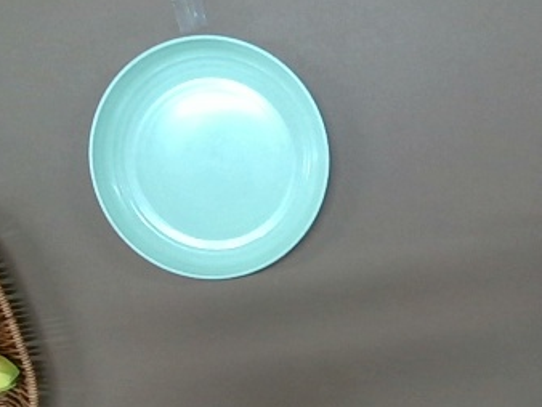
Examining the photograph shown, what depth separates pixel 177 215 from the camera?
0.551 m

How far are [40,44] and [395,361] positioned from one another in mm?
413

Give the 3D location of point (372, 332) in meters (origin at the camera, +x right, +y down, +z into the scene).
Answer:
(0.093, 0.118, 0.555)

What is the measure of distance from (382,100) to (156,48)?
19.1 cm

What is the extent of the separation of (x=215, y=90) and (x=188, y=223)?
0.116 metres

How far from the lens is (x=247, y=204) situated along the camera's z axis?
0.547 metres

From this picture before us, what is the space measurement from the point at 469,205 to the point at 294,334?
0.633ft

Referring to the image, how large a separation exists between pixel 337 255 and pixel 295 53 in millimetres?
175

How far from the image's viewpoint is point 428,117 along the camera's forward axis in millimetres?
532

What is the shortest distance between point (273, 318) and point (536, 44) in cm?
32.4

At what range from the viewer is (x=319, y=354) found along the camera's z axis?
560 mm

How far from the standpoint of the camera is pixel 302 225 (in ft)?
1.752

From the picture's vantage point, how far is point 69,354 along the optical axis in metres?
0.569

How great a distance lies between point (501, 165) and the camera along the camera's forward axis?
53.2 centimetres

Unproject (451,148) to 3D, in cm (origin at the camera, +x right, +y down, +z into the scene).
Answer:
(15.5, -4.7, 53.3)

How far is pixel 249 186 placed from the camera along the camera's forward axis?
54.5 centimetres

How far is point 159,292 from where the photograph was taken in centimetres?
56.1

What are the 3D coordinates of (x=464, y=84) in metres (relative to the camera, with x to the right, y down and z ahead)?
(0.163, -0.100, 0.528)
